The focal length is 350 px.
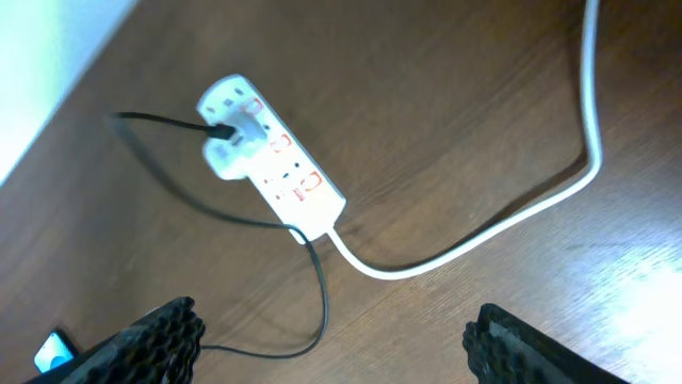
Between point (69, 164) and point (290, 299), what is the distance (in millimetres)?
385

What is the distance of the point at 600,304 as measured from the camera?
31.4 cm

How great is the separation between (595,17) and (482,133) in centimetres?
13.6

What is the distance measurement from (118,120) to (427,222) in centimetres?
42.9

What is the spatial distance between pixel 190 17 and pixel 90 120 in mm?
209

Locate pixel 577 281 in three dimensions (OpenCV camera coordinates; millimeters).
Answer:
(222, 84, 319)

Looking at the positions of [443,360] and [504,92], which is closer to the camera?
[504,92]

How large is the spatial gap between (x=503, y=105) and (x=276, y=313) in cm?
33.3

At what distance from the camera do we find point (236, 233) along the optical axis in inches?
16.56

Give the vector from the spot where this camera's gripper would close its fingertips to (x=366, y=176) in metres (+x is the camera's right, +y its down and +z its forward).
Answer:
(0.030, -0.051, 0.277)

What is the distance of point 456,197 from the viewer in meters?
0.346

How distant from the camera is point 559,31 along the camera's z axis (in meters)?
0.316

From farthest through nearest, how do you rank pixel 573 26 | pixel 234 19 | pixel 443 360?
pixel 234 19
pixel 443 360
pixel 573 26

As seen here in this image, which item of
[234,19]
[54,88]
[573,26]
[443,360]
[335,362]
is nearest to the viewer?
[573,26]

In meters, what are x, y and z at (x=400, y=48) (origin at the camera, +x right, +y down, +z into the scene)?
(0.065, -0.148, 0.358)

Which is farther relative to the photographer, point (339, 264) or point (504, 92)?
point (339, 264)

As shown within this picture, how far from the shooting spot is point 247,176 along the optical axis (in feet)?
1.357

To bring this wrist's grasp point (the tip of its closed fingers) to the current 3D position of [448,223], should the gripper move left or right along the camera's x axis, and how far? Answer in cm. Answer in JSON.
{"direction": "right", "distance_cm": 11.1}

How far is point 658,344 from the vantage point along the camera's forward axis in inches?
11.93

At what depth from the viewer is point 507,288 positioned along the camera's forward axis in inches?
13.21

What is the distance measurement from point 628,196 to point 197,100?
0.468 metres

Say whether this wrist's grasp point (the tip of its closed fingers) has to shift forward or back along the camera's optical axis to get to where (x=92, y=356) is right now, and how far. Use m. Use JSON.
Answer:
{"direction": "back", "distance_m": 0.034}

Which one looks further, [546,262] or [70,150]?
[70,150]

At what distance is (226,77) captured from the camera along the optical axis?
0.419 meters

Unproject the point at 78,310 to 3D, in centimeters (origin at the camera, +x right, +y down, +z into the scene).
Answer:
(-38.0, 17.5, 50.1)

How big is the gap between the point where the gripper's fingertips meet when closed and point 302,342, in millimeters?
338

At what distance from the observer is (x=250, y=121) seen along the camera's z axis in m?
0.350
